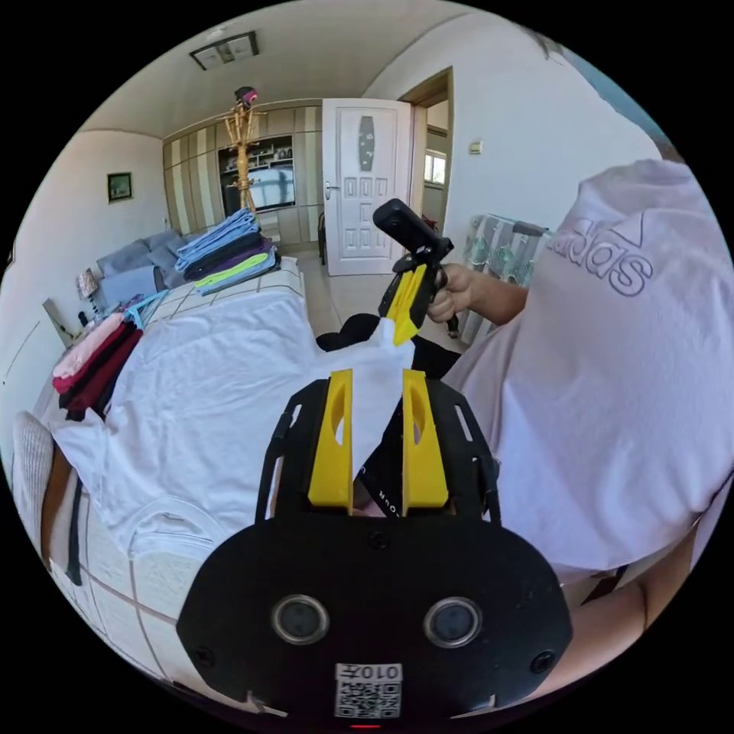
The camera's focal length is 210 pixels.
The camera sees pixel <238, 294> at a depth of 0.728 m.
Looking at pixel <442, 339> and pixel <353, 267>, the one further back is pixel <353, 267>.
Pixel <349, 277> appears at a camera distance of 2.570 m.
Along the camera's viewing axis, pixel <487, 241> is 0.949 m out.
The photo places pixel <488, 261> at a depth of 0.987 m.
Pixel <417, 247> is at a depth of 0.261 m.
